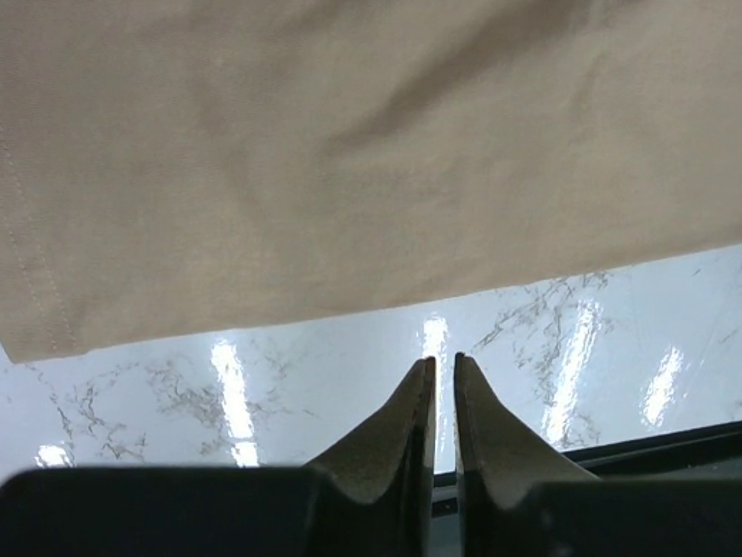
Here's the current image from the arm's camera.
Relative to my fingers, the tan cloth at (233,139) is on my left.
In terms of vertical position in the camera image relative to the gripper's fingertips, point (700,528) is further down.
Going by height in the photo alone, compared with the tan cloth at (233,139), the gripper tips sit lower.
